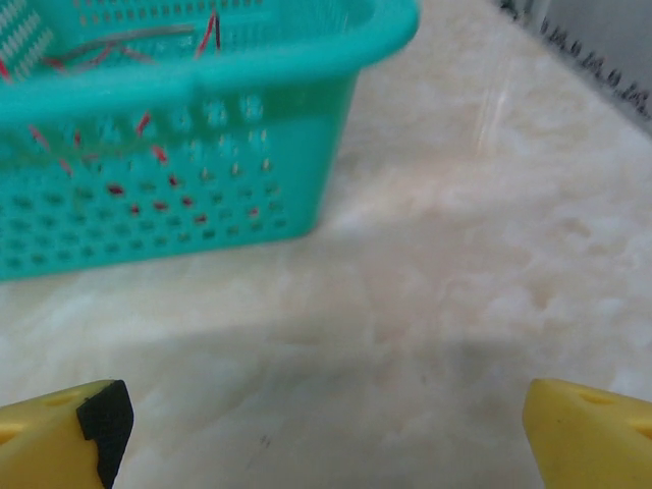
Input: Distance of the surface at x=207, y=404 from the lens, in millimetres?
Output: Depth: 148mm.
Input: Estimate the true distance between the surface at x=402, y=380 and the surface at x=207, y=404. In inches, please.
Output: I get 2.9in.
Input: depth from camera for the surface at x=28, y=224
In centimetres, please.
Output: Close to 15.1cm.
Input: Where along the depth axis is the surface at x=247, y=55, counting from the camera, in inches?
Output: Maybe 3.7in.
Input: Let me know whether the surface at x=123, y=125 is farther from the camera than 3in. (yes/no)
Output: Yes
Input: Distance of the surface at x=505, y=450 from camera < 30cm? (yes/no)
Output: Yes
